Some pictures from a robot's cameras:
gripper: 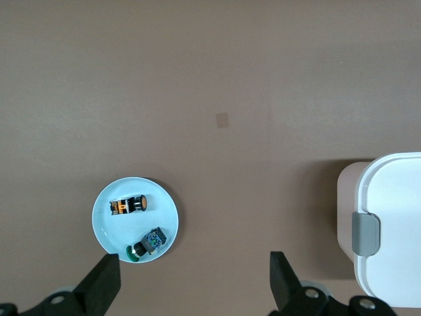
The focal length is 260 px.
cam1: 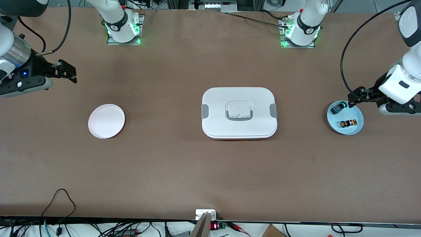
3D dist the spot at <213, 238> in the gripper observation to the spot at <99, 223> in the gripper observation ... 9.8 inches
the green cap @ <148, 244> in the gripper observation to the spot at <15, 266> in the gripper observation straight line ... 12.8 inches
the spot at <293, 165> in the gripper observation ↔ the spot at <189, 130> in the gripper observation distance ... 9.0 inches
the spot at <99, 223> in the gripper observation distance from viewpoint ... 21.6 inches
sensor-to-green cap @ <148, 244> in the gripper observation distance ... 20.6 inches
